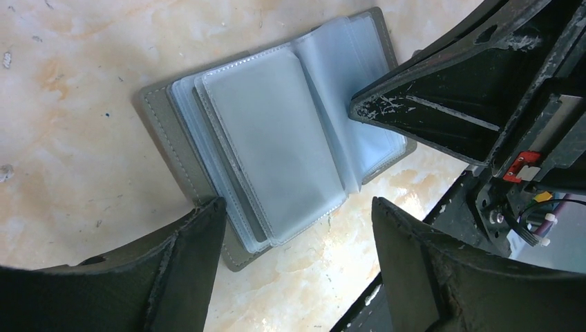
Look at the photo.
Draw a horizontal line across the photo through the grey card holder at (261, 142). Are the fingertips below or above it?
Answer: below
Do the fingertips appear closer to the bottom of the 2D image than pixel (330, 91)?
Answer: yes
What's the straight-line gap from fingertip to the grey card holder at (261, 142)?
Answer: approx 3.7 centimeters
